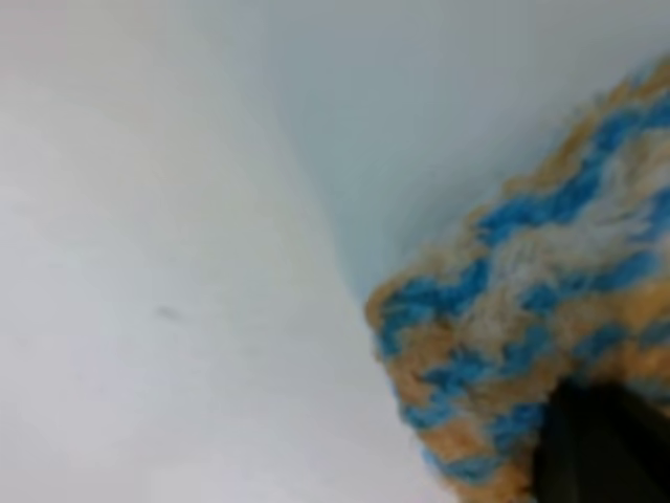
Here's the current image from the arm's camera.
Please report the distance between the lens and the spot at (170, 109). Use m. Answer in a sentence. The z-distance from the camera to the spot at (170, 109) is 0.110 meters.
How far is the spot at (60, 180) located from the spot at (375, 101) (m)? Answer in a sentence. The distance of the spot at (60, 180) from the spot at (375, 101) is about 0.060 meters.
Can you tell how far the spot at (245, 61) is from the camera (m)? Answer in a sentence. Looking through the camera, the spot at (245, 61) is about 0.106 meters away.
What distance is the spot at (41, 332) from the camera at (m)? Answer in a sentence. The z-distance from the camera to the spot at (41, 332) is 0.129 meters.
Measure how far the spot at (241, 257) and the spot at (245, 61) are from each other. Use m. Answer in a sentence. distance from the spot at (241, 257) to the spot at (245, 61) is roughly 0.034 meters
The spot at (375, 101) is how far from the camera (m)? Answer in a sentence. In camera coordinates, the spot at (375, 101) has a depth of 0.104 meters.
